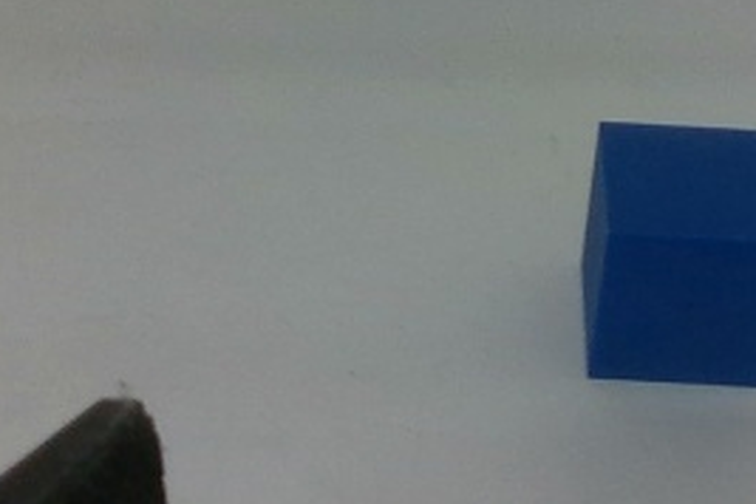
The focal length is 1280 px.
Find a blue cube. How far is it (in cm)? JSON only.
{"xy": [695, 230], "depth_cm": 30.6}
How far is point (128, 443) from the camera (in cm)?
10.7
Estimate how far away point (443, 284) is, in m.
0.36
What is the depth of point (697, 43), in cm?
48.9
